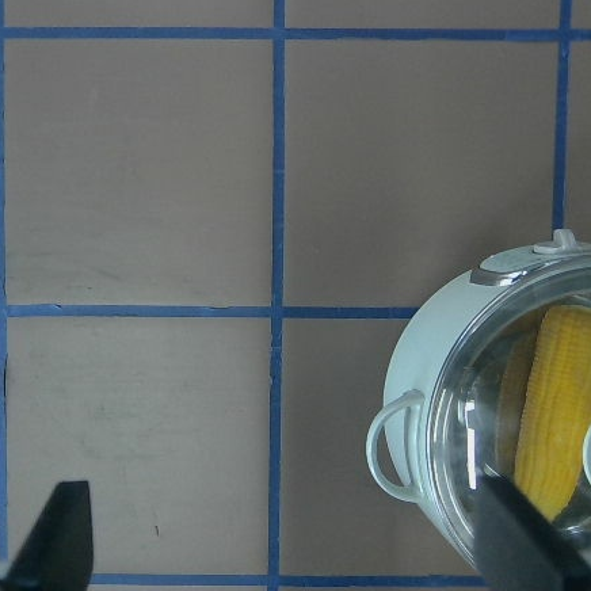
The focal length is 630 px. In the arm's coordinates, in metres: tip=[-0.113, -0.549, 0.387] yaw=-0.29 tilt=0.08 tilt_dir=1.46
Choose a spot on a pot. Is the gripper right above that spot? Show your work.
Pot: pixel (439, 424)
Where the gripper would land: (250, 321)
Gap right in the image ≈ 0.123 m
Gap up in the image ≈ -0.054 m
Image right, in the arm's axes = (cos(yaw), sin(yaw)) = (cos(-0.29), sin(-0.29)) = (0.958, -0.286)
Image up, in the arm's axes = (-sin(yaw), cos(yaw)) = (0.286, 0.958)
Move = gap right * image right + gap up * image up = 0.123 * (0.958, -0.286) + (-0.054) * (0.286, 0.958) = (0.102, -0.087) m
Target = tip + move = (-0.113, -0.549) + (0.102, -0.087) = (-0.011, -0.636) m
Length of the move = sqrt(0.102^2 + (-0.087)^2) = 0.134 m
Lined up (within 0.02 m)? 0.134 >= 0.02, so no
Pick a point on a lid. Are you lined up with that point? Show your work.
Lid: pixel (545, 370)
Where the gripper would land: (250, 321)
Gap right in the image ≈ 0.216 m
Gap up in the image ≈ -0.029 m
Image right, in the arm's axes = (cos(yaw), sin(yaw)) = (cos(-0.29), sin(-0.29)) = (0.958, -0.286)
Image up, in the arm's axes = (-sin(yaw), cos(yaw)) = (0.286, 0.958)
Move = gap right * image right + gap up * image up = 0.216 * (0.958, -0.286) + (-0.029) * (0.286, 0.958) = (0.199, -0.090) m
Target = tip + move = (-0.113, -0.549) + (0.199, -0.090) = (0.086, -0.639) m
Length of the move = sqrt(0.199^2 + (-0.090)^2) = 0.218 m
Lined up (within 0.02 m)? 0.218 >= 0.02, so no
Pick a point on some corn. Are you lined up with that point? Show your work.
Corn: pixel (575, 346)
Where the gripper would land: (250, 321)
Gap right in the image ≈ 0.232 m
Gap up in the image ≈ -0.010 m
Image right, in the arm's axes = (cos(yaw), sin(yaw)) = (cos(-0.29), sin(-0.29)) = (0.958, -0.286)
Image up, in the arm's axes = (-sin(yaw), cos(yaw)) = (0.286, 0.958)
Move = gap right * image right + gap up * image up = 0.232 * (0.958, -0.286) + (-0.010) * (0.286, 0.958) = (0.219, -0.076) m
Target = tip + move = (-0.113, -0.549) + (0.219, -0.076) = (0.106, -0.625) m
Length of the move = sqrt(0.219^2 + (-0.076)^2) = 0.232 m
Lined up (within 0.02 m)? 0.232 >= 0.02, so no
